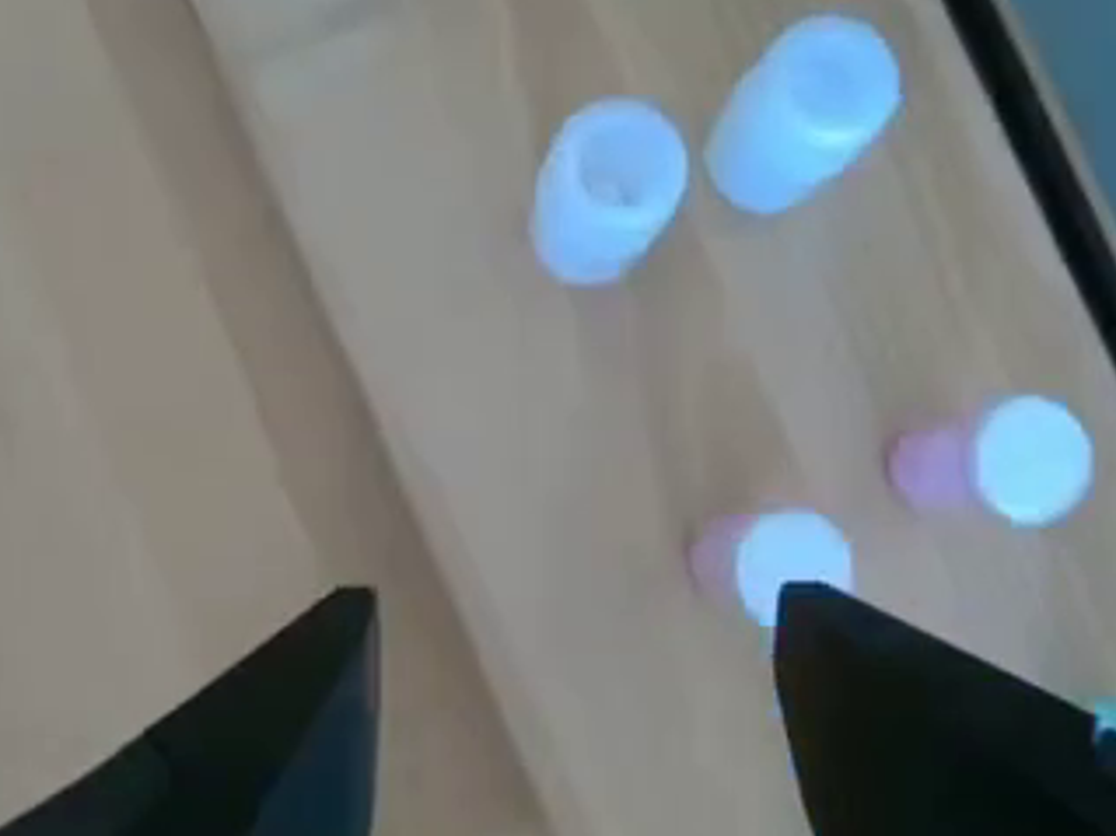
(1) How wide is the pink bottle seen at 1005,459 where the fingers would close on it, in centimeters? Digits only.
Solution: 2.2
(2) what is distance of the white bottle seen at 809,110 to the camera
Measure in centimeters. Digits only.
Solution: 25.2
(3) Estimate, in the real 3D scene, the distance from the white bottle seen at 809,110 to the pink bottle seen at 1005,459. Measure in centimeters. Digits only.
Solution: 8.8
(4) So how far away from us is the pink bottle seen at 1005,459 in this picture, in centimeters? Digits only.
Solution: 24.3
